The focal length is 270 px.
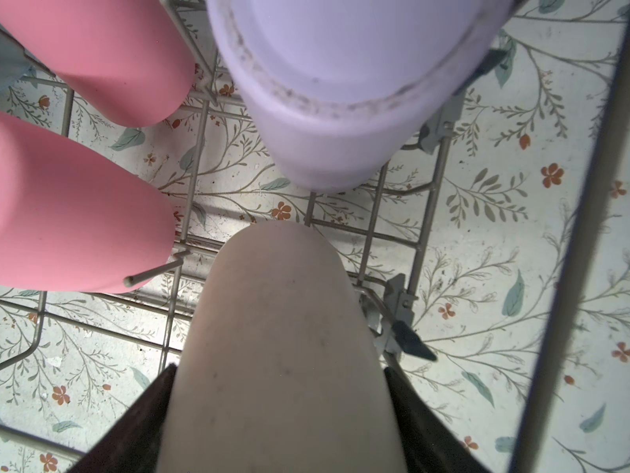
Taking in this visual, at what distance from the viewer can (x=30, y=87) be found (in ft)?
0.681

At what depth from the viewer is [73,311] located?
21.9 centimetres

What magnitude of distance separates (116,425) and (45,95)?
0.297 meters

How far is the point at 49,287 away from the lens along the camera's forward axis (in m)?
0.112

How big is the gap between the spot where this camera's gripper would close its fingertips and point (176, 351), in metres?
0.176

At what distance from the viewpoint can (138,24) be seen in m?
0.119

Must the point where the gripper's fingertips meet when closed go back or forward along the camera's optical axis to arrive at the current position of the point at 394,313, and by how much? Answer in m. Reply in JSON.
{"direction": "forward", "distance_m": 0.050}

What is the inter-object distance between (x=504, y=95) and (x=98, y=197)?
28.2 cm

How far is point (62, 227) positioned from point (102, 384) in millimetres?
206

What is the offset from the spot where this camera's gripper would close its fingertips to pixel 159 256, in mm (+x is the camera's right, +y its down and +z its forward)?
(-87, -36, 66)

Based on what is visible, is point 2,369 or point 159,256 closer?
point 159,256

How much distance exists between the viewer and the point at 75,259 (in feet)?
0.351

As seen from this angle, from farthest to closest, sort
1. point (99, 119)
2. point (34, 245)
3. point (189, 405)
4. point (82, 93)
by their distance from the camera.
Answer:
1. point (99, 119)
2. point (82, 93)
3. point (34, 245)
4. point (189, 405)

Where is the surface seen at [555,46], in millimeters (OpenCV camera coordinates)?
(178, -134, 223)

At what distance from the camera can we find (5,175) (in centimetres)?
7.9

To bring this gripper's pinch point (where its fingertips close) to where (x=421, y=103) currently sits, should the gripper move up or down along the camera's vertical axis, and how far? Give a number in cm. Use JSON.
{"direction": "up", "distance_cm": 7.3}

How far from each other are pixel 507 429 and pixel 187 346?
0.271 metres

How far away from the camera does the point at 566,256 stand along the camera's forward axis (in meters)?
0.230

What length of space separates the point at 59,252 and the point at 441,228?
24.3cm

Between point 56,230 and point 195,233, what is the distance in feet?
0.413

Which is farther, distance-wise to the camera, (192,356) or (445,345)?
(445,345)

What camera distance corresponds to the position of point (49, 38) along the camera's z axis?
10.1cm

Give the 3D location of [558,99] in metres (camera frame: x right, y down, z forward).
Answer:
(0.181, -0.097, 0.225)

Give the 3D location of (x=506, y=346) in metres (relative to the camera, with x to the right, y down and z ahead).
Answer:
(0.148, 0.081, 0.232)

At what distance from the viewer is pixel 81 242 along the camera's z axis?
0.105 m

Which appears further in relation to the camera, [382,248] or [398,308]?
[382,248]

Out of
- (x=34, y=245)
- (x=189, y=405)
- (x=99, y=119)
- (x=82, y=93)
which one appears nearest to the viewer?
(x=189, y=405)
